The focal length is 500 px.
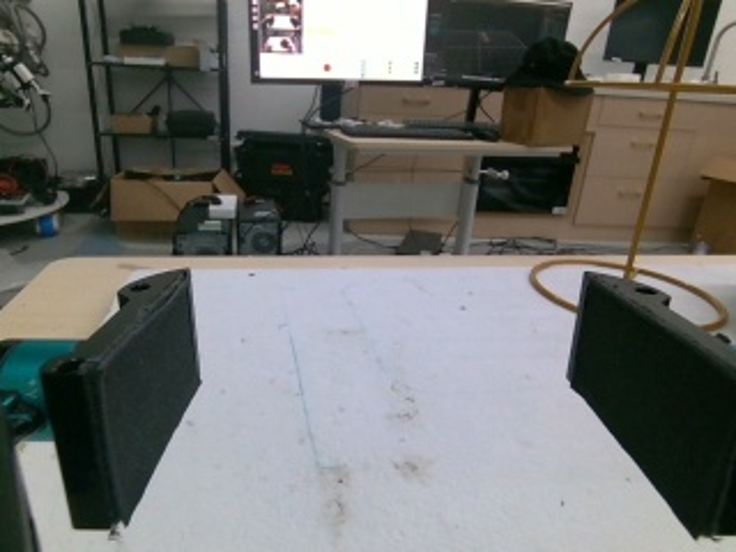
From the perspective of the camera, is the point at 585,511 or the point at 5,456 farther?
the point at 585,511

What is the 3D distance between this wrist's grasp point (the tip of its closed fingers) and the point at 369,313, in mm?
292

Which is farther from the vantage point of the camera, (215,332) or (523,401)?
(215,332)

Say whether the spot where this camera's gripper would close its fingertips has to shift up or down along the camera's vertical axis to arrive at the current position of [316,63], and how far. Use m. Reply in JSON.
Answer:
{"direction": "up", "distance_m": 0.736}

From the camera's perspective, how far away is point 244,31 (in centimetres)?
296.8

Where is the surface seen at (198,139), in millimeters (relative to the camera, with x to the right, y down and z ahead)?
(-1035, -836, 2983)

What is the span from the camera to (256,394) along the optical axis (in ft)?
0.96

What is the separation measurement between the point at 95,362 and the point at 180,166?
131.43 inches

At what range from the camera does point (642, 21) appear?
9.663 ft

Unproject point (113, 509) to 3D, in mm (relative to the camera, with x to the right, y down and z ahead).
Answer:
(-36, 33, 68)

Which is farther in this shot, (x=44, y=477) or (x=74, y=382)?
(x=44, y=477)

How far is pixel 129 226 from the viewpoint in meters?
2.61

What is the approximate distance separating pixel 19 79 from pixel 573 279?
9.407 feet

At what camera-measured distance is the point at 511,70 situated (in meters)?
1.94

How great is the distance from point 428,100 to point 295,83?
44.70 inches

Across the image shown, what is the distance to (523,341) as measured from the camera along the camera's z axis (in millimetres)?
378

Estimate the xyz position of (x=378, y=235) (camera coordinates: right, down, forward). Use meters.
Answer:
(0.054, -0.234, 2.919)

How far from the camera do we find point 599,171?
296.5 cm

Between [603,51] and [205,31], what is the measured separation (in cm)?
234.5

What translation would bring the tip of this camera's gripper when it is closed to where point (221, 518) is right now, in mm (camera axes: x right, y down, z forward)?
(-65, 96, 95)

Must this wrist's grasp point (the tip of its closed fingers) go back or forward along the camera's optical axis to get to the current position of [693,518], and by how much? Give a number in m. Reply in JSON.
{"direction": "back", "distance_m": 0.039}

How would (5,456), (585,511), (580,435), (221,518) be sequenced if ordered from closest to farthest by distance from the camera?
1. (5,456)
2. (221,518)
3. (585,511)
4. (580,435)

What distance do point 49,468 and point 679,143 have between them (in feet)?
11.23

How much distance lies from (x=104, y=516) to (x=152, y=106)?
11.421 feet

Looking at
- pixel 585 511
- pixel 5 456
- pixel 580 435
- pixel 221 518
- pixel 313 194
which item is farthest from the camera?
pixel 313 194

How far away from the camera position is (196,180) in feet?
8.53

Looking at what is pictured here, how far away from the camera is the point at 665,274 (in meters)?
0.53
